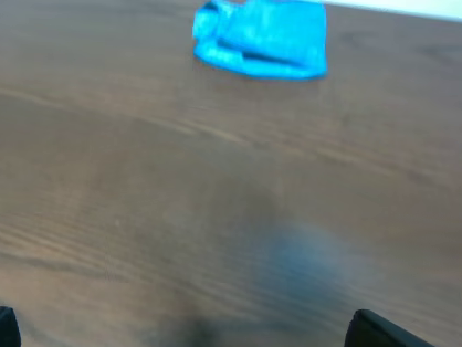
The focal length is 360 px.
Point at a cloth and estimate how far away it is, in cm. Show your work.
Position in the image: (260, 38)
Opposite edges: (197, 39), (324, 39)
Size in pixels = 324 - 197 = 127 px
True size ≈ 16.4 cm
Depth = focal length · true size / size in pixels = 360 · 16.4 / 127 = 46.5 cm
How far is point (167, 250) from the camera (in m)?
0.32
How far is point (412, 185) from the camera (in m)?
0.36
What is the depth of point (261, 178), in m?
0.36
